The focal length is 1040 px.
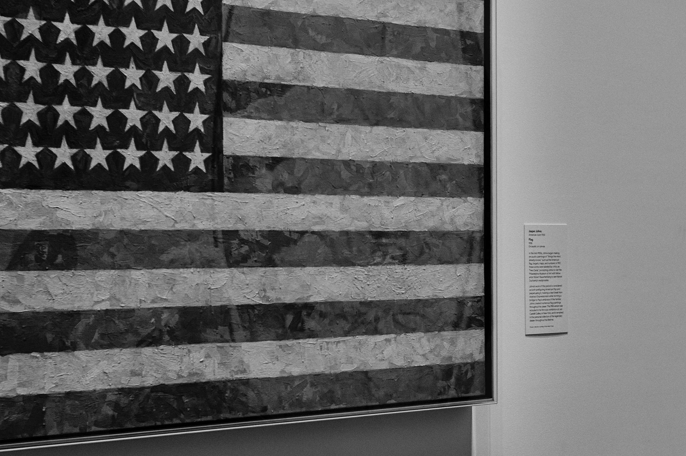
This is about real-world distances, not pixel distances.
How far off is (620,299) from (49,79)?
1.60 metres

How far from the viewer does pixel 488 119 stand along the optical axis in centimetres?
259

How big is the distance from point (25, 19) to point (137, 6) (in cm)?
23

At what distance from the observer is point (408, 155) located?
2.49 meters

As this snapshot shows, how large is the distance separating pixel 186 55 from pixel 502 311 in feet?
3.36

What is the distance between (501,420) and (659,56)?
3.72ft

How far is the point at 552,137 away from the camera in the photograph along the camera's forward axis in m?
2.77

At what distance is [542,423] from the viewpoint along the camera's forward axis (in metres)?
2.72

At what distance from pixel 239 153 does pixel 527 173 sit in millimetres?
820

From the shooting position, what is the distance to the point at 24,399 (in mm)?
2080

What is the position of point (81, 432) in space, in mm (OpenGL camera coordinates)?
(-531, -418, -2131)

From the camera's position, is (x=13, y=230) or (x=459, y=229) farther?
(x=459, y=229)

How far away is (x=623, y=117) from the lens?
2883 mm

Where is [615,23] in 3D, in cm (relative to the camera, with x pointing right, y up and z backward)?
(75, 56, -288)

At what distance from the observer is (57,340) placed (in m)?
2.12

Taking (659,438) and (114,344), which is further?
(659,438)

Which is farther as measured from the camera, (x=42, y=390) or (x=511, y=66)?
(x=511, y=66)

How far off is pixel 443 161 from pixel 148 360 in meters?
0.86

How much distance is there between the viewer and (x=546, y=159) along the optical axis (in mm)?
2757

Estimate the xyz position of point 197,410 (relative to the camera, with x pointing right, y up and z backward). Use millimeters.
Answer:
(-311, -391, -2236)

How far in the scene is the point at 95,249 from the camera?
2.16 metres
